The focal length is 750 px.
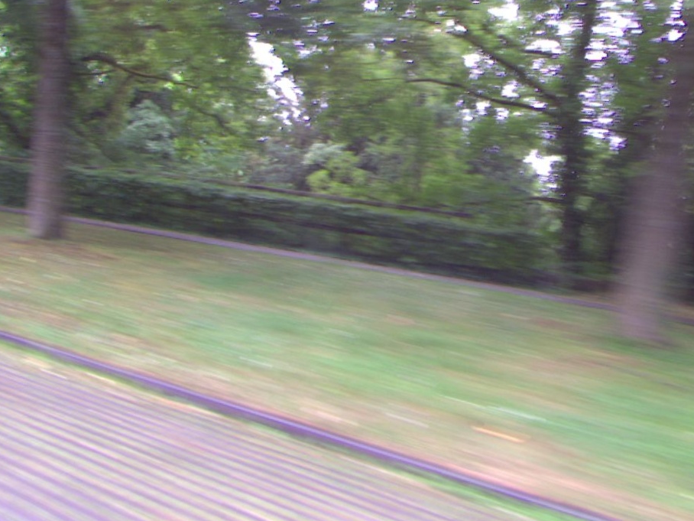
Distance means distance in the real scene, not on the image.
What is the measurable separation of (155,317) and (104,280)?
1.65 meters

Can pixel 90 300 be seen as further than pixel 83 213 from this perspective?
No

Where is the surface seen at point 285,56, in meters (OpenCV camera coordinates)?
(-1.74, -5.64, 21.54)

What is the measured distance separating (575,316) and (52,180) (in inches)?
280

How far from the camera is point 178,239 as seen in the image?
13.0 meters

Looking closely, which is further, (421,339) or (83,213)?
(83,213)

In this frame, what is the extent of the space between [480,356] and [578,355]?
3.30 ft

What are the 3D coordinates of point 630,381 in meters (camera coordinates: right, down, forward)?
(2.34, 0.95, 6.12)

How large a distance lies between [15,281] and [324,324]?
3.56m

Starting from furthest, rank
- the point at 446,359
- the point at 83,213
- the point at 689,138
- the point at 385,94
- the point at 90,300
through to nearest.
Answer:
the point at 385,94
the point at 83,213
the point at 90,300
the point at 689,138
the point at 446,359

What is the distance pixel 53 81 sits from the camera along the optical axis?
33.0 ft

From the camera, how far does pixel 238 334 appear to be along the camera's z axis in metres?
6.60

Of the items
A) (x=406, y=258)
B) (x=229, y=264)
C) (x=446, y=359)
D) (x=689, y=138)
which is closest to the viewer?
(x=446, y=359)

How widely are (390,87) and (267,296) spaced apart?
1474cm

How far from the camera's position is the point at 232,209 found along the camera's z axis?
16149mm

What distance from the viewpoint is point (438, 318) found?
7.97 metres

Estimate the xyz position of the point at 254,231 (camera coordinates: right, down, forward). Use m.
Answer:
(-1.92, -0.59, 15.86)

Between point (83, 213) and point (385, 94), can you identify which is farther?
point (385, 94)

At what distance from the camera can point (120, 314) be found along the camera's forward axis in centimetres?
718

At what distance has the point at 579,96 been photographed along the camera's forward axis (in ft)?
60.6

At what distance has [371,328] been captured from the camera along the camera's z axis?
7.23 metres

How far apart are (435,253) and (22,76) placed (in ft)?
49.8

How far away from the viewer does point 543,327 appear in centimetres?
785
